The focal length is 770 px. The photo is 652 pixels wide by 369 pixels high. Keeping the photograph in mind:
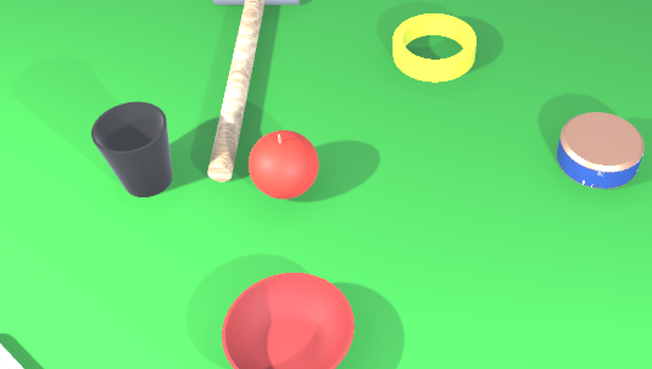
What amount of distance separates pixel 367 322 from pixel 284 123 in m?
0.273

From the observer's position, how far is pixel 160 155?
778mm

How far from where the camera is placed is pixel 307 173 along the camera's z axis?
76.4cm

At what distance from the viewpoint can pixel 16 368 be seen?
673mm

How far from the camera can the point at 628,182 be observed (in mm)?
774

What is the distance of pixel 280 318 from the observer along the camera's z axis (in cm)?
70.3

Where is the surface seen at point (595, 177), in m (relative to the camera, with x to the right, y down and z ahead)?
(0.271, -0.007, 0.761)

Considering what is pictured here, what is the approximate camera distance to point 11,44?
0.999 meters

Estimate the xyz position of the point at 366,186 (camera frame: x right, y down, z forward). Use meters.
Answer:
(0.042, 0.002, 0.802)

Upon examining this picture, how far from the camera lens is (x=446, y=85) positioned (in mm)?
895

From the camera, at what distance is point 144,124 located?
812 mm

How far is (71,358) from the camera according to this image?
0.699 metres

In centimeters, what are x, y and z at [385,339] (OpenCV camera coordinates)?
(5.3, 13.7, 68.5)
